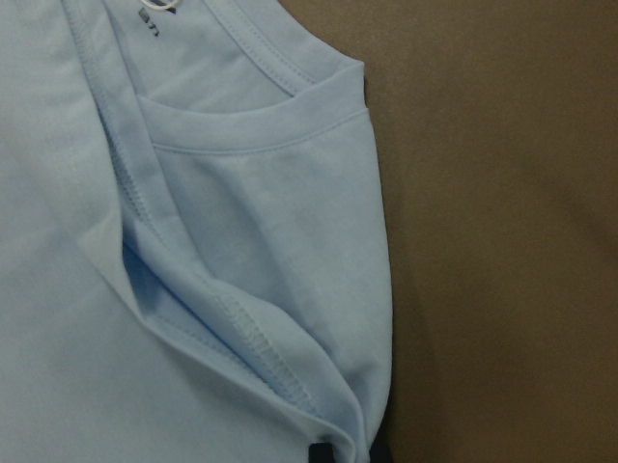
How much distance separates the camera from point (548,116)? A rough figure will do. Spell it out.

sixteen centimetres

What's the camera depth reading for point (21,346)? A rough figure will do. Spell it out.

nineteen centimetres

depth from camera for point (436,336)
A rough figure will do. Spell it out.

sixteen centimetres

